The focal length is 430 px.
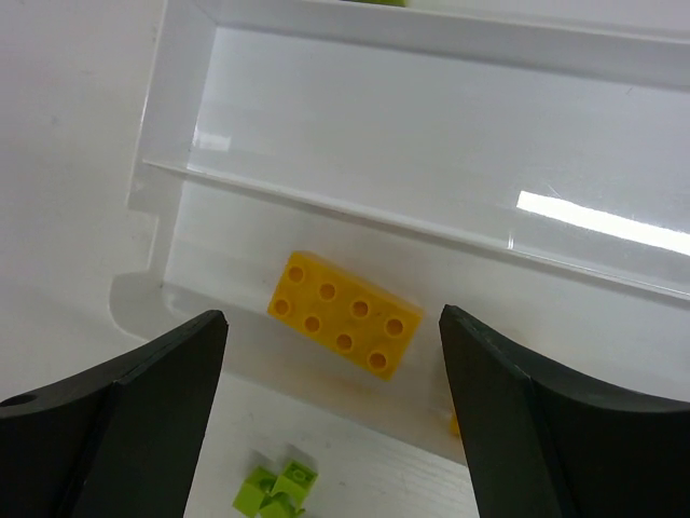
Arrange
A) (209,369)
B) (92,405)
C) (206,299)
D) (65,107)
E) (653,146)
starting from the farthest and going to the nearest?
(65,107) → (206,299) → (653,146) → (209,369) → (92,405)

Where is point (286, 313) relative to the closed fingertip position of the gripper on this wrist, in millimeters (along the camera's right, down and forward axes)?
(-22, 4, 41)

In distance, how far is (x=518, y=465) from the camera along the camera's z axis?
83mm

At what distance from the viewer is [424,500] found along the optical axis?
0.200 m

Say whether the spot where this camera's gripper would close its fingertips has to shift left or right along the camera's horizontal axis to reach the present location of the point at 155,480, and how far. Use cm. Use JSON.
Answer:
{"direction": "left", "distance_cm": 3.8}

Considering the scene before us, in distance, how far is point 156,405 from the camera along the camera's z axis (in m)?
0.096

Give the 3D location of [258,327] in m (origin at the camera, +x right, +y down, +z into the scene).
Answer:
(-0.045, 0.033, 0.217)

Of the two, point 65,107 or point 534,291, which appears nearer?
point 534,291

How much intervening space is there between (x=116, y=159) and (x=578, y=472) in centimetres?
25.8

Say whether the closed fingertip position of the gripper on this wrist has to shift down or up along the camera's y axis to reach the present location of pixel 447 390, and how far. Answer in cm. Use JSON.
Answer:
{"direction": "down", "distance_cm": 3.9}

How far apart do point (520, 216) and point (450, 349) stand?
0.076m

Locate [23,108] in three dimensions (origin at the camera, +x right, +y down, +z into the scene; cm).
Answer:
(-19.8, -9.4, 25.8)

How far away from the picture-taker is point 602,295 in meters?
0.173

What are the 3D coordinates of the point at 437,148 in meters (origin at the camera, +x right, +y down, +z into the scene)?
(0.040, -0.050, 0.189)

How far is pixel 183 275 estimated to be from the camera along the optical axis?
0.748 ft

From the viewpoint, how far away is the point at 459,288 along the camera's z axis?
0.188 meters

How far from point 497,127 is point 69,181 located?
0.784 feet

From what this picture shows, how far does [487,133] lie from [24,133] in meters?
0.270

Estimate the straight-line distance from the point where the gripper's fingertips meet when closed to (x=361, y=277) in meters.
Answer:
0.054

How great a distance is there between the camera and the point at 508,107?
180 mm

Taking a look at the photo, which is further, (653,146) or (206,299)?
(206,299)

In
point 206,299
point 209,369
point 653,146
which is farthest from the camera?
point 206,299

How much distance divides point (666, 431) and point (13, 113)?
340mm

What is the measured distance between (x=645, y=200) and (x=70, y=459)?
0.199m

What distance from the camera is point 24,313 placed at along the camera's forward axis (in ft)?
0.864

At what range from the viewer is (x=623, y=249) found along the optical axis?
17.0 centimetres

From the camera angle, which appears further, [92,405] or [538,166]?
[538,166]
